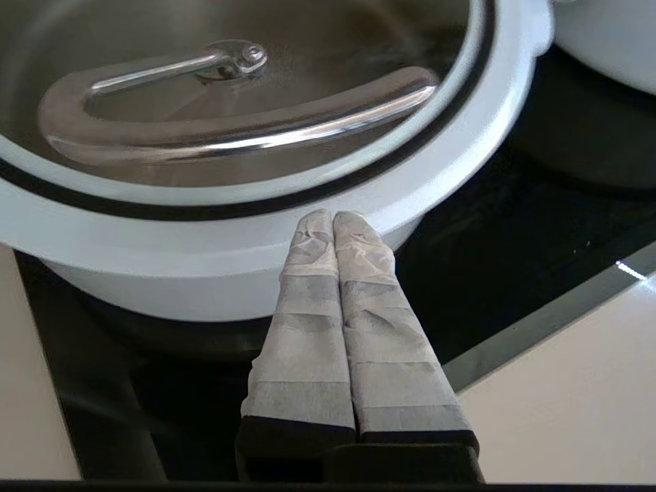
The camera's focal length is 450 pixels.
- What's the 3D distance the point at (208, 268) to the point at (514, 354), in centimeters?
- I'd say 21.8 centimeters.
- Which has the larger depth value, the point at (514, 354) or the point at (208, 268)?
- It's the point at (514, 354).
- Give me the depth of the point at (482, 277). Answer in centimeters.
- Roughly 31.0 centimeters from the viewpoint.
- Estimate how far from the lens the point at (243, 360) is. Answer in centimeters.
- It's roughly 25.4 centimeters from the lens.
